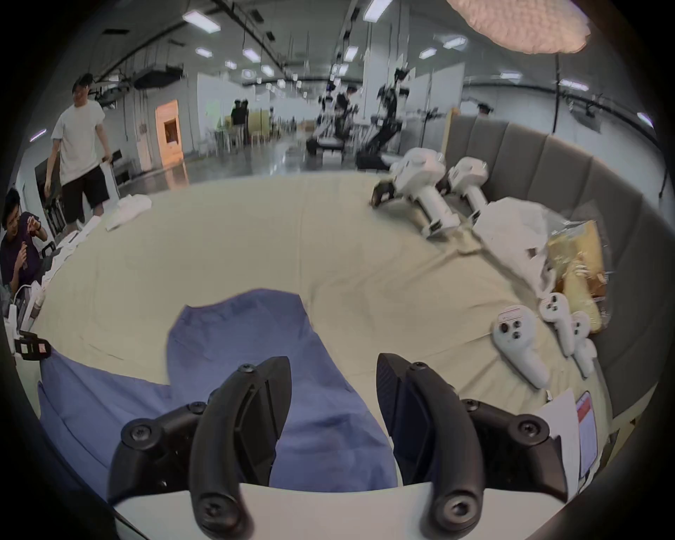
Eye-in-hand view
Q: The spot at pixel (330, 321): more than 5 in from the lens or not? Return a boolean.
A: true
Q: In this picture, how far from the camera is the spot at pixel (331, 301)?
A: ~10.5 in
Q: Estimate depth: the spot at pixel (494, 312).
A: ~10.0 in
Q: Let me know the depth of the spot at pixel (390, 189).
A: ~18.6 in
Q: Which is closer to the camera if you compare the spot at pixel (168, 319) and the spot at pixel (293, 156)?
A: the spot at pixel (168, 319)
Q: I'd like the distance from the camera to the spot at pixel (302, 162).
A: ~120.1 in
